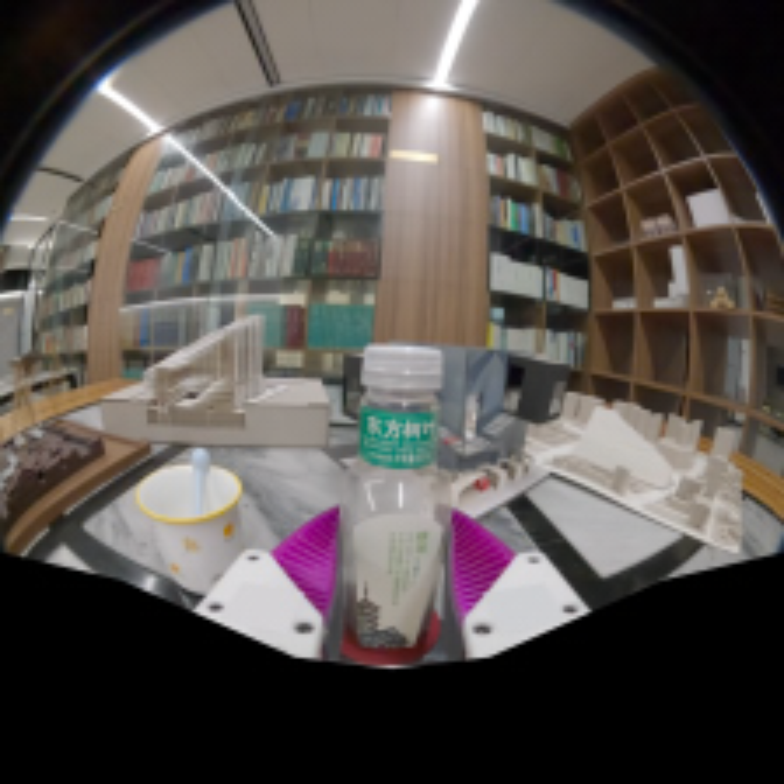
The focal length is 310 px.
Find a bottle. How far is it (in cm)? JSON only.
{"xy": [397, 516], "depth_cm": 13.2}
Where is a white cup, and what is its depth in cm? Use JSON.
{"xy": [197, 551], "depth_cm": 16.9}
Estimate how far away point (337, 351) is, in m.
2.00
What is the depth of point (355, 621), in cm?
15.3
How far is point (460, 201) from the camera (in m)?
1.85
